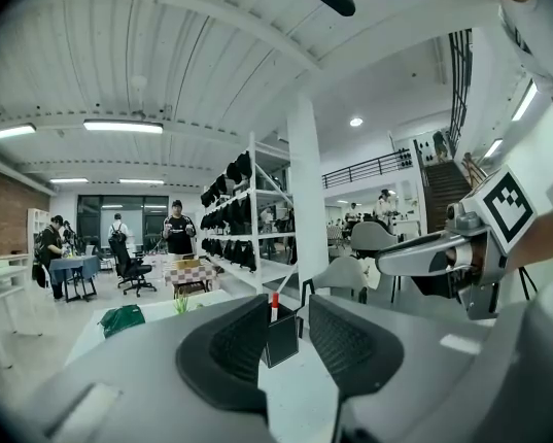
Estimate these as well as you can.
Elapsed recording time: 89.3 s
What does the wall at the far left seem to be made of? brick
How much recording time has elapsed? 89.3 seconds
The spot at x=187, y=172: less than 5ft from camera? Nope.
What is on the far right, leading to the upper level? a staircase
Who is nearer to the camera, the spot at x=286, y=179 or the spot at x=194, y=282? The spot at x=194, y=282.
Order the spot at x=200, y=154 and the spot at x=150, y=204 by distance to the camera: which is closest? The spot at x=200, y=154.
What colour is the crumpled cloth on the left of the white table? The crumpled cloth is dark green.
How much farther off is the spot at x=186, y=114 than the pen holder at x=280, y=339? 5.5ft.
